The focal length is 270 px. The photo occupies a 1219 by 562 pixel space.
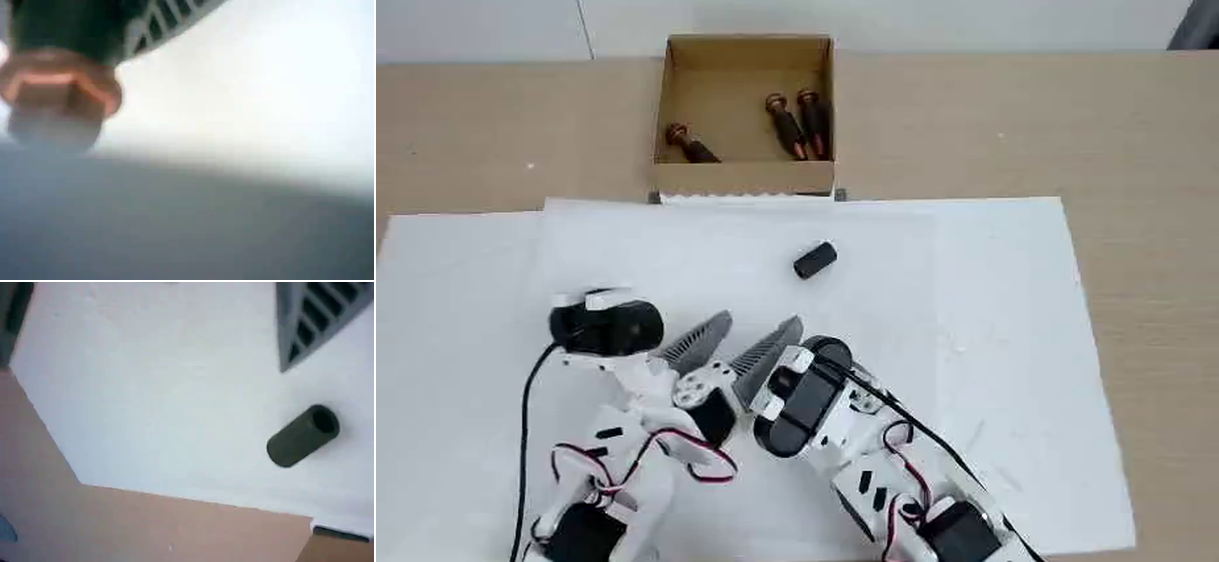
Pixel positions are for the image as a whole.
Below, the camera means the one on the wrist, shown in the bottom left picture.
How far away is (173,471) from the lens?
0.780 ft

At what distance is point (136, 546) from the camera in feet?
0.83

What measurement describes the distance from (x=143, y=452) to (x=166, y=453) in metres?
0.02

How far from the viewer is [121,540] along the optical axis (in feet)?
0.83

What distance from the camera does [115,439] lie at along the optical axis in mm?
249

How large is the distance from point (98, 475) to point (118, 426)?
0.05 m

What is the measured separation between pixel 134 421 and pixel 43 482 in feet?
0.28

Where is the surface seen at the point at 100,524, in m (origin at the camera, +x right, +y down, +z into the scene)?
(-0.075, 0.099, 0.250)

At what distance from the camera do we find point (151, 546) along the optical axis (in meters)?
0.26

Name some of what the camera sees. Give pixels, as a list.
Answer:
- loose black sleeve (303, 435)

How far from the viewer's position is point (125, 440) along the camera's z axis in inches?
9.72

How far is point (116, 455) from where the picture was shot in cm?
25.0

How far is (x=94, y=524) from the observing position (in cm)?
24.9

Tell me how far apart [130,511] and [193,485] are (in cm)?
7.1

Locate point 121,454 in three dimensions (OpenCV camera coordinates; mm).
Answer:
(-56, 34, 249)
